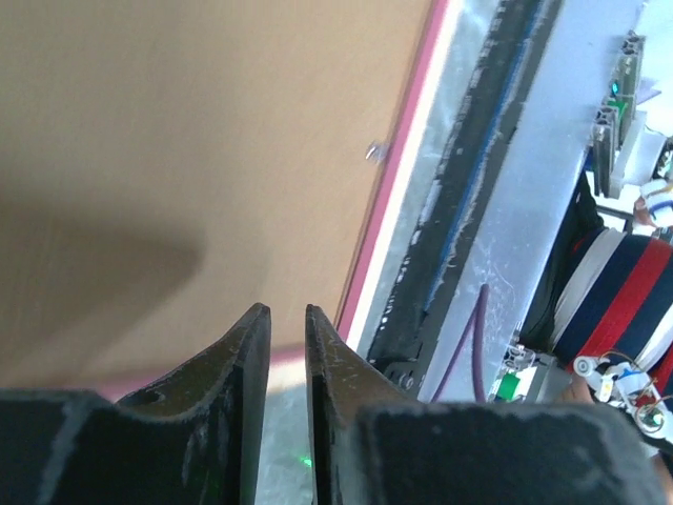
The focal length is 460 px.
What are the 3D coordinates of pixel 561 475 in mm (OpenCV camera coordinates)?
(15, 15, 31)

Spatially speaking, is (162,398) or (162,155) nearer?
(162,398)

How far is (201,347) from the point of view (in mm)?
186

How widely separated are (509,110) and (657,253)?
72.6cm

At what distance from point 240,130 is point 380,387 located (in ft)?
0.393

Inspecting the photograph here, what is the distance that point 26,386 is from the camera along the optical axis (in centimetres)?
13.0

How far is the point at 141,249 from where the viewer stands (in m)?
0.149

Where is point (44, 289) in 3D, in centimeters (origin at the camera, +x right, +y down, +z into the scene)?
(-8.5, 1.1, 12.6)

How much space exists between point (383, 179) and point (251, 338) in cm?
17.7

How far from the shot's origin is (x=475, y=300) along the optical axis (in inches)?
19.32

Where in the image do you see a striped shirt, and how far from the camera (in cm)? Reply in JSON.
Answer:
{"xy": [661, 285], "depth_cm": 88.9}

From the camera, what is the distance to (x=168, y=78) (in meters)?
0.139

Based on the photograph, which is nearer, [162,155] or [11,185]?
[11,185]

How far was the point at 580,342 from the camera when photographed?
0.940 m

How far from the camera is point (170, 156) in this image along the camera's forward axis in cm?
14.8

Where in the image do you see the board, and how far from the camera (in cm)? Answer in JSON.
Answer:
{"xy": [124, 126], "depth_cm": 13.2}

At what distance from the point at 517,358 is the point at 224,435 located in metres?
0.809

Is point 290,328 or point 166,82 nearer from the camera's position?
point 166,82

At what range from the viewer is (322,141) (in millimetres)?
210
